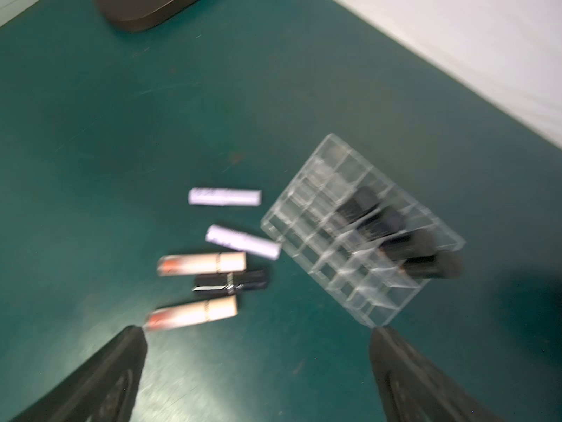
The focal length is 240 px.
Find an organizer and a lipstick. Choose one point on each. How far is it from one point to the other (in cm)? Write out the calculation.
Organizer: at (366, 282), depth ≈ 26.4 cm
Lipstick: at (165, 318), depth ≈ 24.6 cm
Gap in the image plane ≈ 22.0 cm
Depth gap = 26.4 - 24.6 = 1.8 cm
Distance = √(gap in the image plane² + depth gap²) = √(22.0² + 1.8²) = 22.1 cm
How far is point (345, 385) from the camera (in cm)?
23.8
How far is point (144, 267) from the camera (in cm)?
26.9
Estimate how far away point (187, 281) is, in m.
0.265
